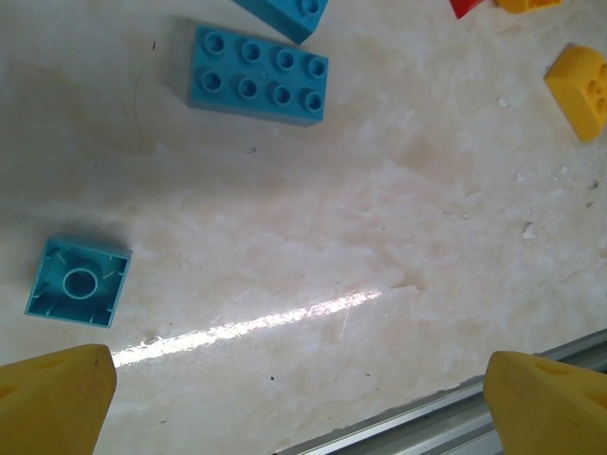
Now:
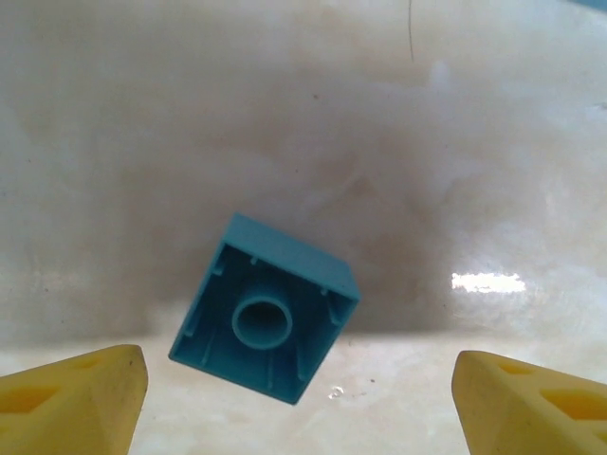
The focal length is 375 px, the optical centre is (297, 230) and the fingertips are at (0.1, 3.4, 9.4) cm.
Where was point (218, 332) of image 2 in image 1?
[55, 293]
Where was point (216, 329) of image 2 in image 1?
[53, 291]
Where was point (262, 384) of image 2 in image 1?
[86, 319]
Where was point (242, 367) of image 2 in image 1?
[74, 313]
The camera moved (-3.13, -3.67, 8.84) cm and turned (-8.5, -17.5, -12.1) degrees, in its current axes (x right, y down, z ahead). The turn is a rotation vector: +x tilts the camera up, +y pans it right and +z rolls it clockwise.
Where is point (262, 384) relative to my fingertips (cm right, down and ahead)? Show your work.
Same point in image 1: (86, 319)
Lens distortion: small
Without the rotation = (86, 319) rotated by (8.5, 17.5, 12.1) degrees = (213, 226)
Disparity in y = 226 − 384 = -158 px
Pixels from centre = 226 − 230 = -4 px
Depth = (focal length × move down − pixels from centre × move ahead) ÷ disparity = (375 × (-3.67) − (-4) × 8.84) ÷ (-158) = (-1376.25 − (-35.36)) ÷ (-158) = -1340.89 ÷ (-158) = 8.5 cm
Right of the camera = (x − centre x) × depth ÷ focal length = (262 − 297) × 8.5 ÷ 375 = -0.8 cm
Down from the camera = (y − centre y) × depth ÷ focal length = (384 − 230) × 8.5 ÷ 375 = 3.5 cm
Offset = (right, down, depth) − fingertips = (-0.8, 3.5, 8.5) − (0.1, 3.4, 9.4) = (-0.9, 0.1, -0.9) cm
Is that point where the fingertips would close? yes
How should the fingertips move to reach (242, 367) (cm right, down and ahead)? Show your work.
Same point in image 1: (74, 313)
Lens distortion: small
Without the rotation = (74, 313) rotated by (8.5, 17.5, 12.1) degrees = (205, 219)
Disparity in y = 219 − 367 = -148 px
Pixels from centre = 219 − 230 = -11 px
Depth = (focal length × move down − pixels from centre × move ahead) ÷ disparity = (375 × (-3.67) − (-11) × 8.84) ÷ (-148) = (-1376.25 − (-97.24)) ÷ (-148) = -1279.01 ÷ (-148) = 8.6 cm
Right of the camera = (x − centre x) × depth ÷ focal length = (242 − 297) × 8.6 ÷ 375 = -1.3 cm
Down from the camera = (y − centre y) × depth ÷ focal length = (367 − 230) × 8.6 ÷ 375 = 3.1 cm
Offset = (right, down, depth) − fingertips = (-1.3, 3.1, 8.6) − (0.1, 3.4, 9.4) = (-1.4, -0.3, -0.8) cm
Is that point where the fingertips would close? yes
